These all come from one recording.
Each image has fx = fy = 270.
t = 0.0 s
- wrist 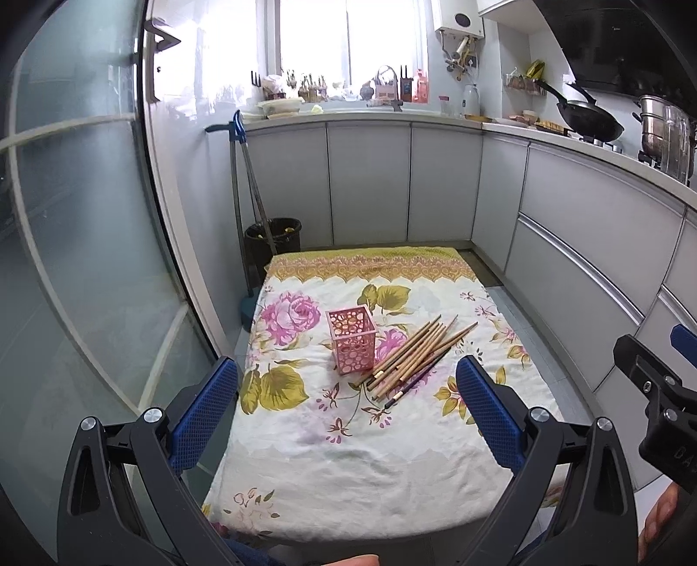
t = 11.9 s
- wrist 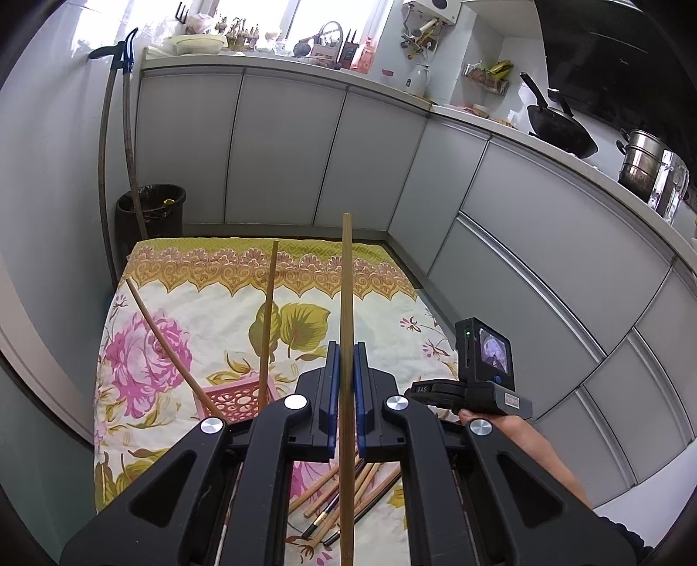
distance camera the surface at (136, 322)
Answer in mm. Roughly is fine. 307 mm
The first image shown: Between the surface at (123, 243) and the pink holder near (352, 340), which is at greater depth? the pink holder near (352, 340)
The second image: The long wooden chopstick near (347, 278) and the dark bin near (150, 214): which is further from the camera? the dark bin
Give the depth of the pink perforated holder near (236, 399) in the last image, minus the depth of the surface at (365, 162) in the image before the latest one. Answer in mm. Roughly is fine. -958 mm
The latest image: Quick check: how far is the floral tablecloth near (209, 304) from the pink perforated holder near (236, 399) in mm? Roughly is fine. 218 mm
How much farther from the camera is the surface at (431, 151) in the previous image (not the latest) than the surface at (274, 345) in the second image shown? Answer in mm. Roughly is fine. 782 mm
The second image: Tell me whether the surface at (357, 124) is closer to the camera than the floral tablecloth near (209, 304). no
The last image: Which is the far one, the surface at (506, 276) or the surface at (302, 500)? the surface at (506, 276)
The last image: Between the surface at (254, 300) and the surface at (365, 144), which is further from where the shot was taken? the surface at (365, 144)
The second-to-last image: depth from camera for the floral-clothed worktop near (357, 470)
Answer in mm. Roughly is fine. 317 mm
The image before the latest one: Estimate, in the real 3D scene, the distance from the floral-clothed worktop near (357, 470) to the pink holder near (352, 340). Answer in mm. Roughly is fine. 209 mm
